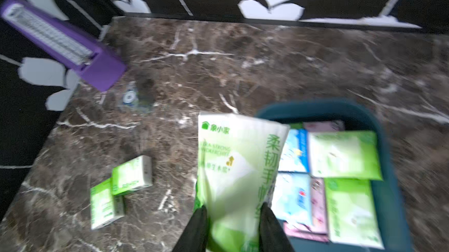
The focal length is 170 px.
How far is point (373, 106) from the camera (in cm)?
27.0
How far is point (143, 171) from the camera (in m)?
0.32
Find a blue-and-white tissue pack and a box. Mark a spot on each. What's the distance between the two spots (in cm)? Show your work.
Blue-and-white tissue pack: pixel (293, 161), depth ≈ 22.3 cm
Box: pixel (132, 174), depth ≈ 32.5 cm
Offset across the image ≈ 26.9 cm
Depth offset = 32.5 − 22.3 = 10.2 cm
Straight-line distance = √(offset across the image² + depth offset²) = √(26.9² + 10.2²) = 28.8 cm
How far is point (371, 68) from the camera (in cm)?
28.8
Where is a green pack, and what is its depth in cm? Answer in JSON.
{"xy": [343, 151], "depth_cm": 20.7}
